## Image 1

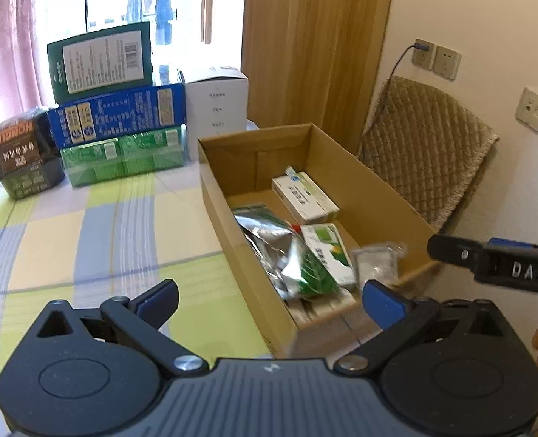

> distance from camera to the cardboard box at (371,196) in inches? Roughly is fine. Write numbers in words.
fifteen inches
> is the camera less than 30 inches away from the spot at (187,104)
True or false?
true
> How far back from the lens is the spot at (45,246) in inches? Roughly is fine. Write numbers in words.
fifteen inches
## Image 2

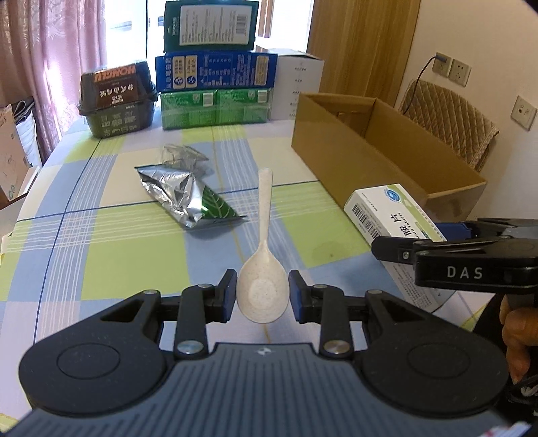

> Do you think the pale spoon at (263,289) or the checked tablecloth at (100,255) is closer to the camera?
the pale spoon
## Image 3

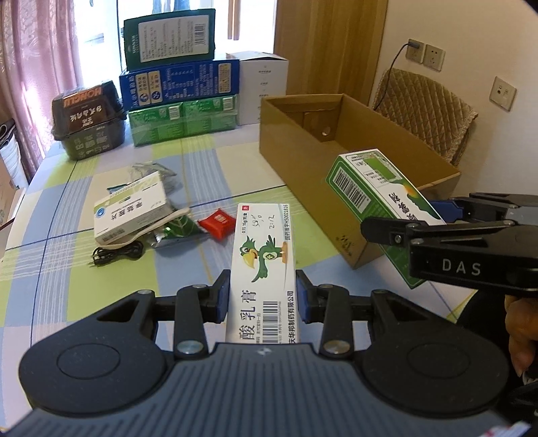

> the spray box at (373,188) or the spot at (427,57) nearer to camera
the spray box at (373,188)
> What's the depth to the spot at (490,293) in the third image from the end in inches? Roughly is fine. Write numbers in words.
twenty-four inches
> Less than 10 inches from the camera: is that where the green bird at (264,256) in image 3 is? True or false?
true
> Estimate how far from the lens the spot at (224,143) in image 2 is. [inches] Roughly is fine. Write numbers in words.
twenty inches
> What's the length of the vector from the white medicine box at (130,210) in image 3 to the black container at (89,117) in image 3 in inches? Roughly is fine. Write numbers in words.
thirteen inches
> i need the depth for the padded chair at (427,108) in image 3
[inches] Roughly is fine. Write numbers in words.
twenty-six inches
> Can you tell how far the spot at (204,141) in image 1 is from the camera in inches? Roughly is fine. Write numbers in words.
sixteen inches
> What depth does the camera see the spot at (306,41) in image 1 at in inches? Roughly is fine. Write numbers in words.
twenty-six inches
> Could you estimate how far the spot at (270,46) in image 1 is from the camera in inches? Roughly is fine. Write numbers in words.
twenty-five inches
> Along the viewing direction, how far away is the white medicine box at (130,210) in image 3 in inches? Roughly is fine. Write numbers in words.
twelve inches
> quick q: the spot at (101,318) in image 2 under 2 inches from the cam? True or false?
false
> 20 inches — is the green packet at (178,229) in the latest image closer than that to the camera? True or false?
true
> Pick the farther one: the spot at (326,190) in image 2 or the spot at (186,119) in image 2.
the spot at (186,119) in image 2
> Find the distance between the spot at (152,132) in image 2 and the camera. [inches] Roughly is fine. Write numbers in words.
twenty-one inches
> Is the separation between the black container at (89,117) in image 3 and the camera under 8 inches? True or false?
false
